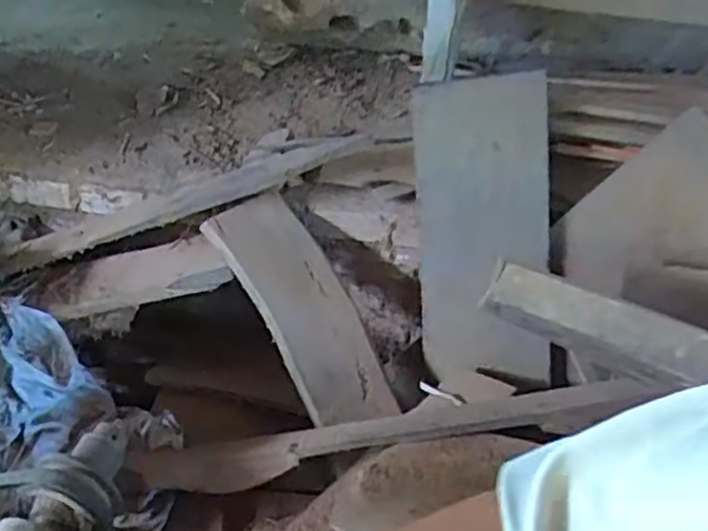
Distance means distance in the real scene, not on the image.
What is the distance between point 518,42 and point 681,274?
70.1cm

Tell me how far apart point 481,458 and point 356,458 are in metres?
0.22

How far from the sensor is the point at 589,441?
363 mm

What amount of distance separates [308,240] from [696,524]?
1166 mm

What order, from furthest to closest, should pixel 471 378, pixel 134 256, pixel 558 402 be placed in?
pixel 134 256
pixel 471 378
pixel 558 402

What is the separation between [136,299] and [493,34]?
0.98 meters

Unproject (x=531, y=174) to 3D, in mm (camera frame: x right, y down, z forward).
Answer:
(307, -160, 1348)

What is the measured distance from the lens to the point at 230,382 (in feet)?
4.84

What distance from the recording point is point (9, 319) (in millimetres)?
1417

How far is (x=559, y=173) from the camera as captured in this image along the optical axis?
1.36 meters

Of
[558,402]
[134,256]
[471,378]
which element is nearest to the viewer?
[558,402]

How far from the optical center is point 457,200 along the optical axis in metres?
1.38

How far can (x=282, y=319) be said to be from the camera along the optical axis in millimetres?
1378

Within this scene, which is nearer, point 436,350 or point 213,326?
point 436,350

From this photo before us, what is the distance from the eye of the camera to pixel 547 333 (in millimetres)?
1147

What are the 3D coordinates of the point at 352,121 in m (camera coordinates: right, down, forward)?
(-0.006, -0.318, 1.644)

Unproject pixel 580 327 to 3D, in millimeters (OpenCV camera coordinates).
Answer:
(322, 90, 1117)

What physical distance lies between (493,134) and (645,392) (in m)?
0.48

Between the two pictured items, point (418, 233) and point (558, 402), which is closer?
point (558, 402)

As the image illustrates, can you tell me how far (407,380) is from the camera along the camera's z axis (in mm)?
1508

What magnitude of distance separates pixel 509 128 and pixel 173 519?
2.982ft

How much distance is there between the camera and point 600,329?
110.8 cm

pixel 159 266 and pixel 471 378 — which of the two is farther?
pixel 159 266
